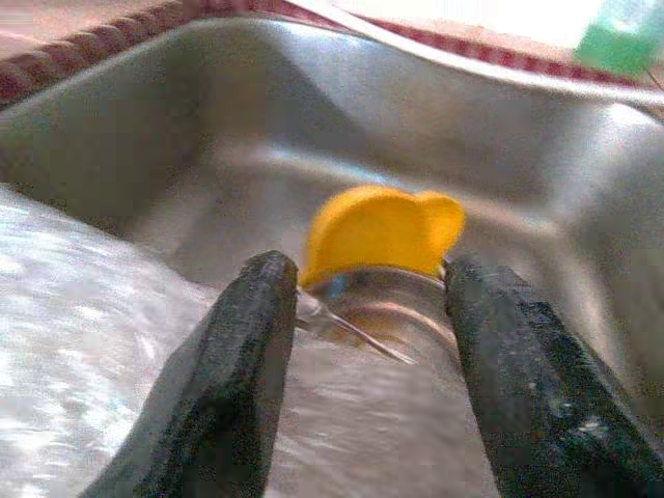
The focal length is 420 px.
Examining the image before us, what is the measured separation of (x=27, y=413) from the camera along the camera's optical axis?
0.256ft

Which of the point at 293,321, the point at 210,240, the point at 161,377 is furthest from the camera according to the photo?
the point at 210,240

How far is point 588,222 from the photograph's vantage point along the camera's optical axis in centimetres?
36.5

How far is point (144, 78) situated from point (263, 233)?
14.7 centimetres

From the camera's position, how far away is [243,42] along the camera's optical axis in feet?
1.186

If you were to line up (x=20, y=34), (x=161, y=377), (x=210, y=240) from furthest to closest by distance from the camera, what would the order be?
(x=210, y=240) > (x=20, y=34) > (x=161, y=377)

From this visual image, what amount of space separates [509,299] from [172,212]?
32.1 centimetres

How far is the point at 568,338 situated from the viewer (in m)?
0.064

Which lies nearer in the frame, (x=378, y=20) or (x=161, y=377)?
(x=161, y=377)

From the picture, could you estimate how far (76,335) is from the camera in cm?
8.8

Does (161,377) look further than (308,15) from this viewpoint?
No

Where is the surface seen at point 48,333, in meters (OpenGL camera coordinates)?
(-0.060, -0.020, -0.087)

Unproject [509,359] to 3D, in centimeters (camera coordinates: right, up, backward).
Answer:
(2.9, -1.9, -6.7)

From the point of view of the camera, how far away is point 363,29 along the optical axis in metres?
0.341

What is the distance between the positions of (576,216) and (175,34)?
0.373 m

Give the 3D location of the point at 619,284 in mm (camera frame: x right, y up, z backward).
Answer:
(230, -36, -328)

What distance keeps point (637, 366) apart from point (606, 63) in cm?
24.2

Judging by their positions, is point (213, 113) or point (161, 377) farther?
point (213, 113)

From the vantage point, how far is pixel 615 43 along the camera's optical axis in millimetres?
332

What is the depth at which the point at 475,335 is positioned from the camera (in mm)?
81

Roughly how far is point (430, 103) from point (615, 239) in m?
0.193

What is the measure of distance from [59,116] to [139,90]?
74mm

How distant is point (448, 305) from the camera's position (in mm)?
101
